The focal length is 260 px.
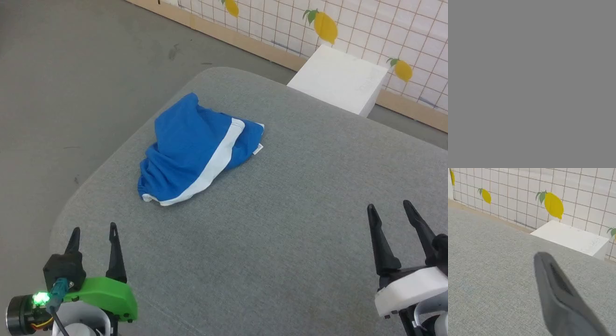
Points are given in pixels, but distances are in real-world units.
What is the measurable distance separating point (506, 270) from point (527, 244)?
0.089 meters

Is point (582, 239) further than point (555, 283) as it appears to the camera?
Yes

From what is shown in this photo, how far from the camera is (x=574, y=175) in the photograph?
899mm

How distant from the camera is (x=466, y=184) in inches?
47.19

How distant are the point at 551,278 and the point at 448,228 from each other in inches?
16.25

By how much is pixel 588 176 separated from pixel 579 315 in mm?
846

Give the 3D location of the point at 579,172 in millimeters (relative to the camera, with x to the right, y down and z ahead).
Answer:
(150, -257, 885)

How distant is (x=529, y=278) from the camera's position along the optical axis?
0.361 metres

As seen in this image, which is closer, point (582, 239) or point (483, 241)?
point (483, 241)

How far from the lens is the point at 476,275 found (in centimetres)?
35.4

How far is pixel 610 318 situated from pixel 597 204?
63.9 cm

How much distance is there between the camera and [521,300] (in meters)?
0.323

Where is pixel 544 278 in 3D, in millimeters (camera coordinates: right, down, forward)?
(4, 9, 97)

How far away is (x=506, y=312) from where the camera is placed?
30.3cm

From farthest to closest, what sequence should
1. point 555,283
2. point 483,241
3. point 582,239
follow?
point 582,239 → point 483,241 → point 555,283

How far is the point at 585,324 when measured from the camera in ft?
0.266

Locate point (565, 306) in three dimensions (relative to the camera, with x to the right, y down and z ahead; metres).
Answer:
(0.010, 0.017, 0.087)

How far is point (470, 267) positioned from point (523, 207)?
2.405ft

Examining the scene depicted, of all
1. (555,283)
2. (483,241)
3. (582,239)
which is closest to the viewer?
(555,283)

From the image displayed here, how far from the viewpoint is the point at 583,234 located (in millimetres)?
952

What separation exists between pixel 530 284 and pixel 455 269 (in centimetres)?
10.7

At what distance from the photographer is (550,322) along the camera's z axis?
0.092 metres
